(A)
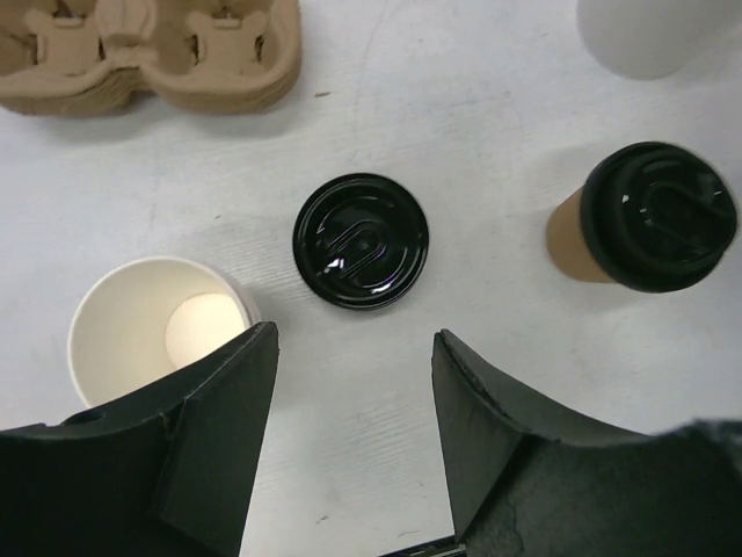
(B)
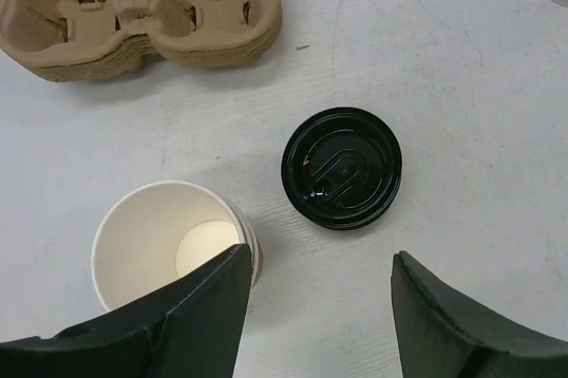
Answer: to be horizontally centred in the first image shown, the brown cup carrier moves right.
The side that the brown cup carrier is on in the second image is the left.
